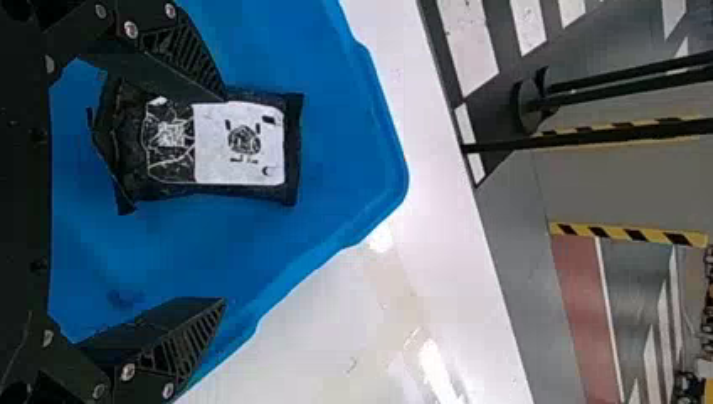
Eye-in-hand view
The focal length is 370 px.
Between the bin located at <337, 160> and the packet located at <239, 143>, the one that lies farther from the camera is the bin.
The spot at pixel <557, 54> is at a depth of 2559 mm.
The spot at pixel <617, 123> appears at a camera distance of 1955 mm.
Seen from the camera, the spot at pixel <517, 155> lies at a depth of 2184 mm.
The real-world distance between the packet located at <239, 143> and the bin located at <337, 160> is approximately 89 mm.
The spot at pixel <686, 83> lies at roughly 1671 mm from the camera.
